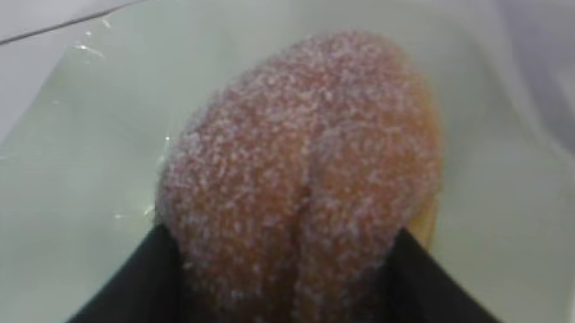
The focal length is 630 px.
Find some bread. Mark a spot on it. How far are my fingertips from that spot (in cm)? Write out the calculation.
Where the fingertips would meet: at (279, 271), depth ≈ 12.0 cm
Bread: at (293, 181), depth ≈ 9.9 cm
Ahead = object depth − fingertip depth = 9.9 − 12.0 = -2.1 cm
Right of the fingertips ≈ 0.2 cm
Down from the fingertips ≈ -2.0 cm
Total distance = √(ahead² + right² + down²) = √((-2.1)² + 0.2² + (-2.0)²) = 2.9 cm
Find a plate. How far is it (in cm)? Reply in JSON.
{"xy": [68, 187], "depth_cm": 25.6}
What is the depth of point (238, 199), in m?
0.10
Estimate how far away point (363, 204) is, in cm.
10.1
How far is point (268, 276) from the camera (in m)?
0.10
